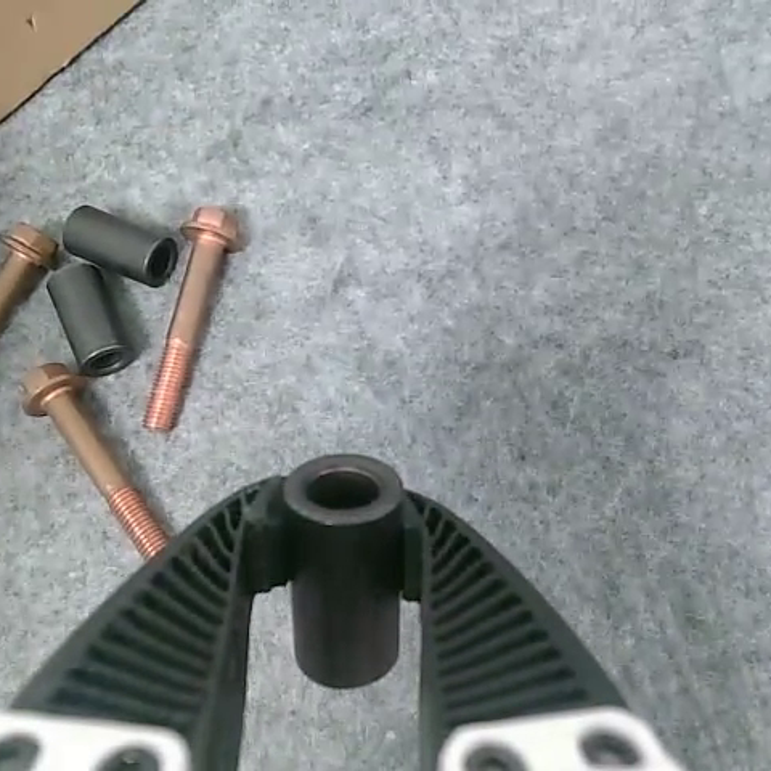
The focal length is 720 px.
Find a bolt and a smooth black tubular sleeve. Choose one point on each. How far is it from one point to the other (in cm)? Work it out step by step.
Bolt: at (29, 248), depth ≈ 24.6 cm
Smooth black tubular sleeve: at (105, 240), depth ≈ 24.2 cm
Offset across the image ≈ 2.7 cm
Depth offset = 24.6 - 24.2 = 0.4 cm
Straight-line distance = √(offset across the image² + depth offset²) = √(2.7² + 0.4²) = 2.7 cm
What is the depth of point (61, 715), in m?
0.077
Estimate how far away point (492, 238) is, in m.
0.244
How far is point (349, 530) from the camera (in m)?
0.111
